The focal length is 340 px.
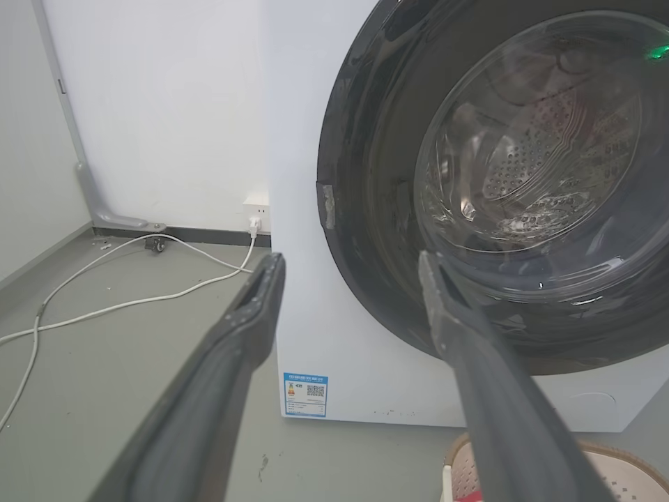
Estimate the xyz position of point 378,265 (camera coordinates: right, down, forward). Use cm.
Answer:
(5.1, 1.7, 38.8)

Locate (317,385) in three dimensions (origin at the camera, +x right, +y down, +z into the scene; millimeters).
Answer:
(-27, 220, 568)

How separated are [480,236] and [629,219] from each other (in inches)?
6.87

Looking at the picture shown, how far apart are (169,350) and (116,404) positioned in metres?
0.149

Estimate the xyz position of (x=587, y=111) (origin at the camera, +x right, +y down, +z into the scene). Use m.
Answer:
(0.274, -0.151, 0.339)

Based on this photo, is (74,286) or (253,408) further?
(74,286)

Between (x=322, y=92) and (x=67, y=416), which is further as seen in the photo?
(x=67, y=416)

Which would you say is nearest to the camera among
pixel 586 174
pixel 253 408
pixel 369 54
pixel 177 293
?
pixel 369 54

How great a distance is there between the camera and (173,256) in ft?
3.799

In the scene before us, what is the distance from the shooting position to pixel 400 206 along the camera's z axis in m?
0.361

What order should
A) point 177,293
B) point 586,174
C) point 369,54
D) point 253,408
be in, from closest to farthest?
1. point 369,54
2. point 586,174
3. point 253,408
4. point 177,293

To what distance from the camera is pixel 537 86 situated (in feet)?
1.070

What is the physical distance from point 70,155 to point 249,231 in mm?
556

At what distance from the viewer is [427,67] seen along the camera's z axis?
0.283 m

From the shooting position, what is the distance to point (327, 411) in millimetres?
608

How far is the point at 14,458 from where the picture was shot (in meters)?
0.612

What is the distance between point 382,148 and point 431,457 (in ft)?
1.747

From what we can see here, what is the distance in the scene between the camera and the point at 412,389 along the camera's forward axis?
55.1cm

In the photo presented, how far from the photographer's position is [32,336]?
0.859 meters

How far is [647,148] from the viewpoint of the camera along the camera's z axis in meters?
0.340

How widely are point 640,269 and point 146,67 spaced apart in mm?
1120

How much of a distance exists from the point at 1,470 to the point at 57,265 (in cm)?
67.9
